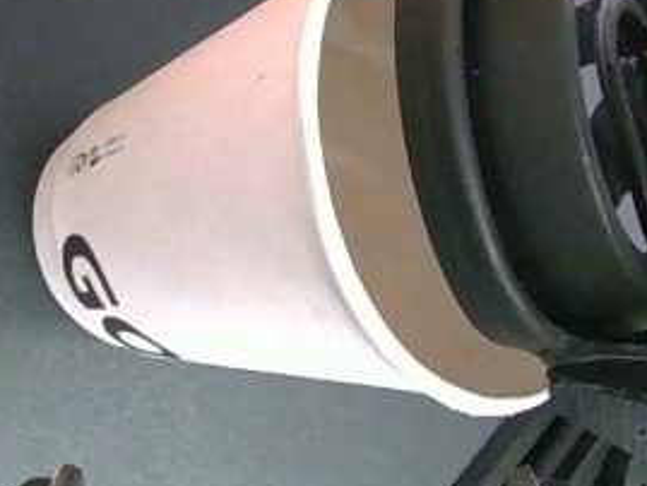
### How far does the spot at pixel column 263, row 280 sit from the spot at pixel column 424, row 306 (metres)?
0.027 m

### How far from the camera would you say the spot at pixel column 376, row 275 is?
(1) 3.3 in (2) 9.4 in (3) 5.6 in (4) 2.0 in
3

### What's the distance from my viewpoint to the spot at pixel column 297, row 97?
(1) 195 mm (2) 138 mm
2

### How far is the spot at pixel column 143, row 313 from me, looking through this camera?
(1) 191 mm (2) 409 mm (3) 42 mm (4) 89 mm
1

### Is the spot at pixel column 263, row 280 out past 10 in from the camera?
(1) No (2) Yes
1

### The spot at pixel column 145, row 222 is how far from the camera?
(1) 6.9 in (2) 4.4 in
1

